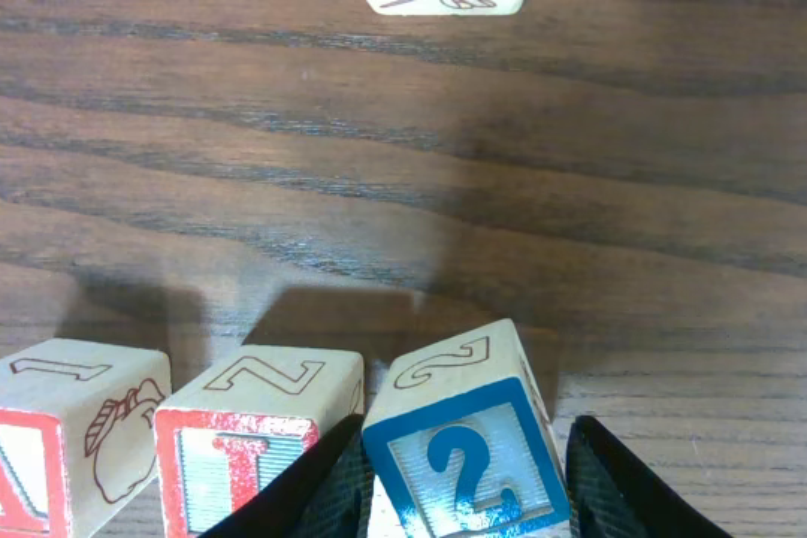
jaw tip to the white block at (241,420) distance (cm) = 4.1
